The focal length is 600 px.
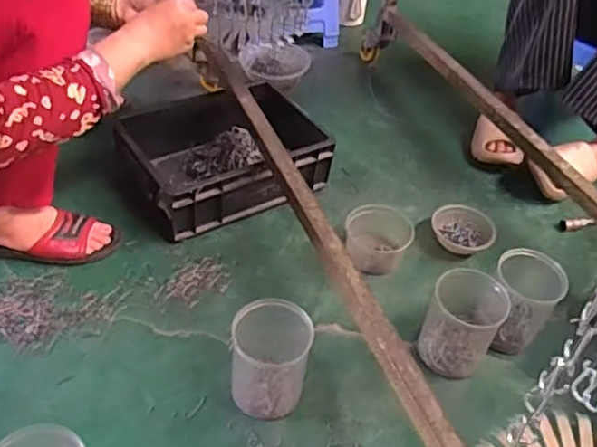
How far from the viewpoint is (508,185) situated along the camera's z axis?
1225mm

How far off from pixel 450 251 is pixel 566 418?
0.563 meters

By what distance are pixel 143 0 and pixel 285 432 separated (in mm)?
654

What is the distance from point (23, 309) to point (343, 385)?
0.486m

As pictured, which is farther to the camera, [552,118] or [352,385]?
[552,118]

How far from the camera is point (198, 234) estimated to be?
3.466 ft

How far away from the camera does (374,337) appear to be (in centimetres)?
74.9

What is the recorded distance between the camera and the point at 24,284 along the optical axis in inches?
37.20

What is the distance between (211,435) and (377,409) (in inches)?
9.03

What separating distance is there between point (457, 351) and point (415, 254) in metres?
0.230

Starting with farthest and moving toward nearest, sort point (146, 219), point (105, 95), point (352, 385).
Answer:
point (146, 219) → point (352, 385) → point (105, 95)

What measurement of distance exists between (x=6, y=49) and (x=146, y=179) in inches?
13.33

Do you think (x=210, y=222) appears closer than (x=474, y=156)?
Yes

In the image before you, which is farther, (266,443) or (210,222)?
(210,222)

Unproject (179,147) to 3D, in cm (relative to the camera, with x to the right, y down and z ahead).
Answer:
(-23.8, -15.2, 122.5)

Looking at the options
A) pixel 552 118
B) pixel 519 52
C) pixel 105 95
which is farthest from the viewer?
pixel 552 118

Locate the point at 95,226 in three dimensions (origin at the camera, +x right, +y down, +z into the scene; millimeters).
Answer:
(-336, 5, 1017)

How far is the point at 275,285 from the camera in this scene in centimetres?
99.7

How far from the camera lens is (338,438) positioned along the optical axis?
0.807 m

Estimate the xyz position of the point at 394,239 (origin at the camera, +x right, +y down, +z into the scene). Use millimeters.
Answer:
(170, 28, 1065)

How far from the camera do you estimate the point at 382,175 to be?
3.934 ft

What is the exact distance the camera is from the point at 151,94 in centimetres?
134.9

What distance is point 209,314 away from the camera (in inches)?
37.15
